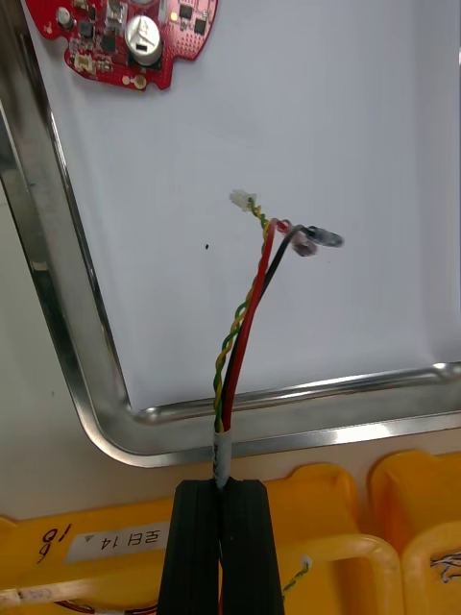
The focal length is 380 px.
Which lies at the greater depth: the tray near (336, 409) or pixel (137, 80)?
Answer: The tray near (336, 409).
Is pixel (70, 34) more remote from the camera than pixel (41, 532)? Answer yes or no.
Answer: No.
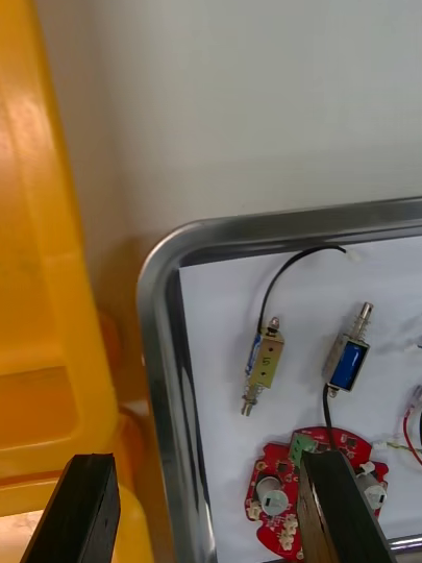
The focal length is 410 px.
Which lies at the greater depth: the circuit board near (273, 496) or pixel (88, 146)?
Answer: The circuit board near (273, 496).
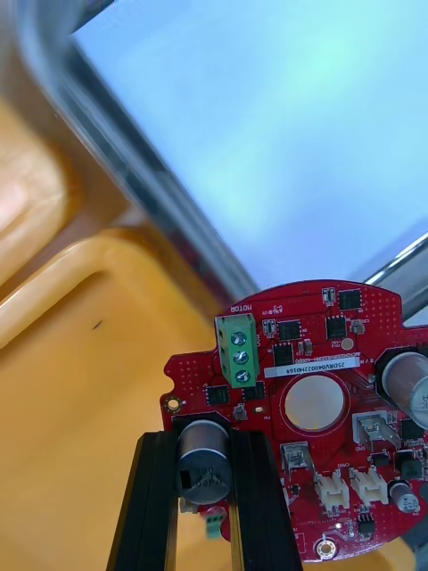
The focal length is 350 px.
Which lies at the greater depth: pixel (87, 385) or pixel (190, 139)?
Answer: Pixel (87, 385).
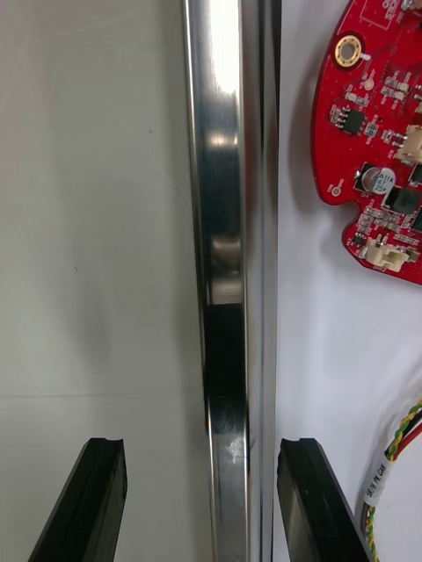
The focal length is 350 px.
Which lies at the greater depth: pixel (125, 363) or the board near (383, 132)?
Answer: Pixel (125, 363).
